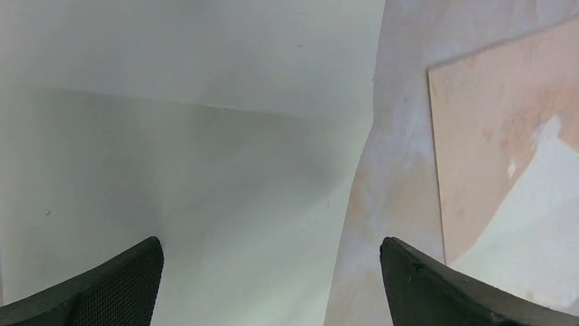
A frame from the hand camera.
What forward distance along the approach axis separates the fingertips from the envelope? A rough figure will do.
About 82 mm.

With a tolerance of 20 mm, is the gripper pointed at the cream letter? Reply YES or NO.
NO.

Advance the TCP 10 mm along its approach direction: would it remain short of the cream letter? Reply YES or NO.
YES.

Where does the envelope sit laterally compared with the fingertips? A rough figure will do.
Right 143 mm.

